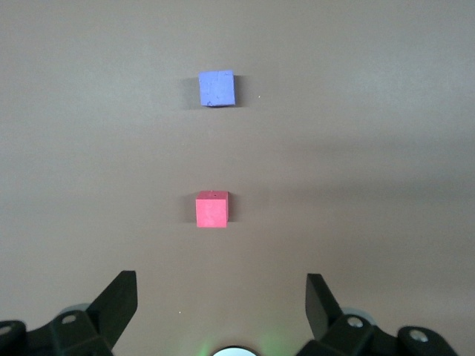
Q1. width of the pinkish-red cube at (211,203)?
A1. I'd put it at 0.062 m.

Q2. For a 0.13 m opening, is the purple-blue cube at (217,84) narrow enough? (Y/N)
A2. Y

